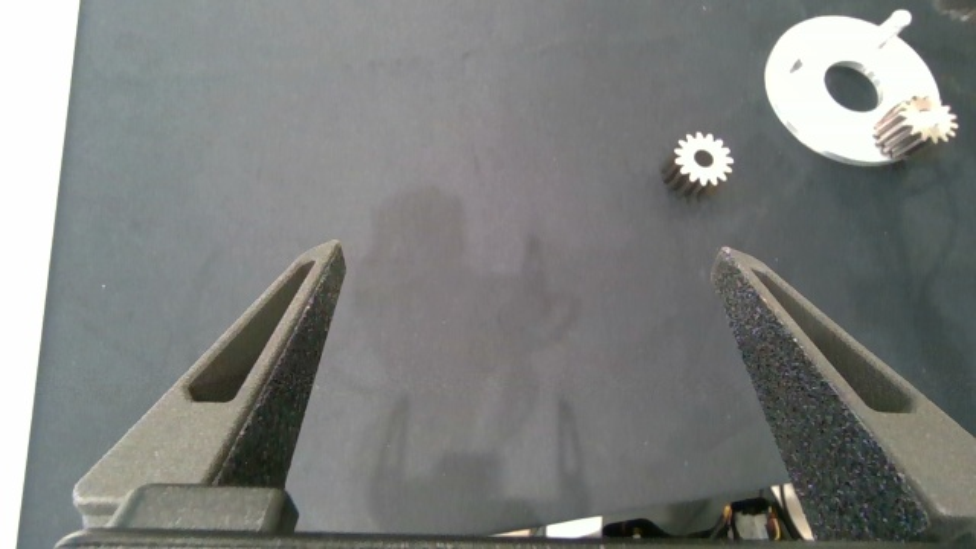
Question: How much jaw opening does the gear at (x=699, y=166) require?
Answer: 0.040 meters

